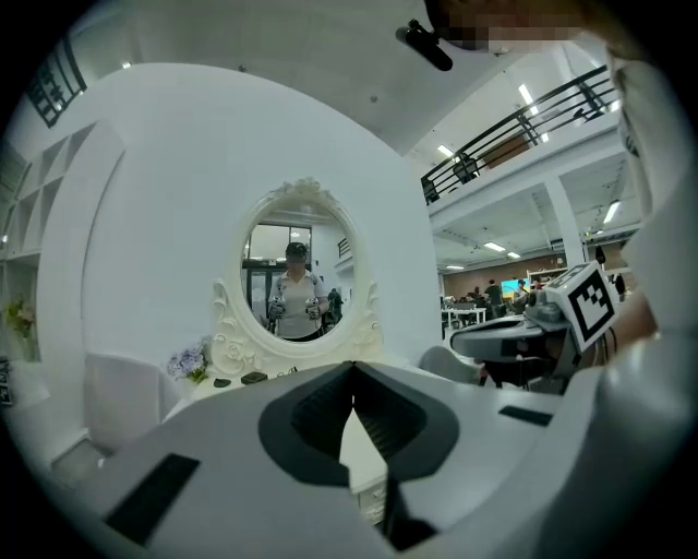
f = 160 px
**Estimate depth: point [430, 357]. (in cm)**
82.5 cm.

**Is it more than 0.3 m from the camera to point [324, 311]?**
Yes.

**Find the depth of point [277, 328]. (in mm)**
557 mm.

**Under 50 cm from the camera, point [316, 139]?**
No.

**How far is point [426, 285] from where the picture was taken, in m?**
0.913 m.

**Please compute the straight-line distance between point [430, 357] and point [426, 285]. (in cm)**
41.5 cm.

